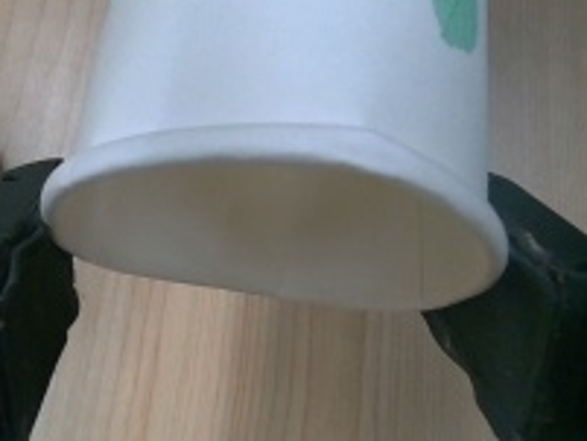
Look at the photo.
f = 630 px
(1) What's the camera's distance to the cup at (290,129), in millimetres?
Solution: Estimated at 58mm.
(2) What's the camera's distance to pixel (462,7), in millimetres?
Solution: Estimated at 72mm.
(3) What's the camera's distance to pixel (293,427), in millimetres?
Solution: Estimated at 200mm.
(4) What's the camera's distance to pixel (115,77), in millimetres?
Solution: Estimated at 65mm.
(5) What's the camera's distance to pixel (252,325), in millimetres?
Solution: Estimated at 209mm.
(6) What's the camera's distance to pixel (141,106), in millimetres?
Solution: Estimated at 61mm.
